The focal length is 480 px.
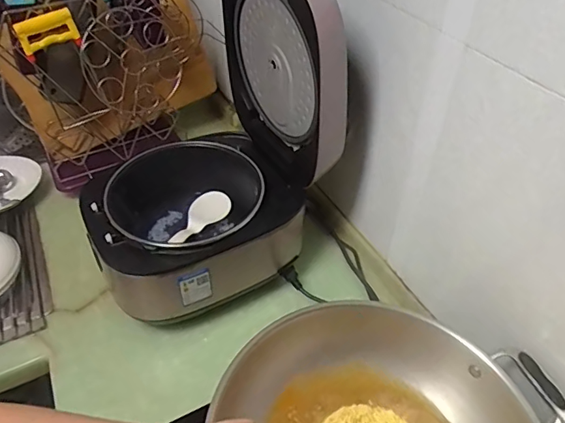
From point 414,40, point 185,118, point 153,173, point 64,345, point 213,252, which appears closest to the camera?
point 414,40

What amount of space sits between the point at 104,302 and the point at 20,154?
485 millimetres

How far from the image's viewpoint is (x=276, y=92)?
0.722 metres

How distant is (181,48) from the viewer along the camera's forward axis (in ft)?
2.930

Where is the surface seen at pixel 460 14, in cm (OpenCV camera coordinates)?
(18.6, -20.8, 50.7)

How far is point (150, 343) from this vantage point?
749 millimetres

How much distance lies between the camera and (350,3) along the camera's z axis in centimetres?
63.8

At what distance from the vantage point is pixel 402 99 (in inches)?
25.76

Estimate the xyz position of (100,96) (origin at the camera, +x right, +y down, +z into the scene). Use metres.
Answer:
(-0.322, -0.204, 0.832)

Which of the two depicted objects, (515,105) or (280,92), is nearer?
(515,105)

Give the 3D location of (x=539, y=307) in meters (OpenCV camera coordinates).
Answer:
(0.283, 0.105, 0.552)

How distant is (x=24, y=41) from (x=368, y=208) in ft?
1.991

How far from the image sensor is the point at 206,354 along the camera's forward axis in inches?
29.21

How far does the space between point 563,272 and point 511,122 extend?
0.527 feet

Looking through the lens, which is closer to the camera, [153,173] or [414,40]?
[414,40]

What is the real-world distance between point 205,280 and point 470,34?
454 millimetres

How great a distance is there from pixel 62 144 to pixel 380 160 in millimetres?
632

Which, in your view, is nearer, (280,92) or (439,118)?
(439,118)

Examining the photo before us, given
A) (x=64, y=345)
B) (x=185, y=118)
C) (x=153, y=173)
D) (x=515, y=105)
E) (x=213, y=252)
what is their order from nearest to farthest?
(x=515, y=105)
(x=213, y=252)
(x=64, y=345)
(x=153, y=173)
(x=185, y=118)

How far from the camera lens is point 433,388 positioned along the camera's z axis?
1.929ft

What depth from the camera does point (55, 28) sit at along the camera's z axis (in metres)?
0.741

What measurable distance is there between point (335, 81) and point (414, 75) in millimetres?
106

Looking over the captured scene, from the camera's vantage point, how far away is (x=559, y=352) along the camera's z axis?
0.546 metres
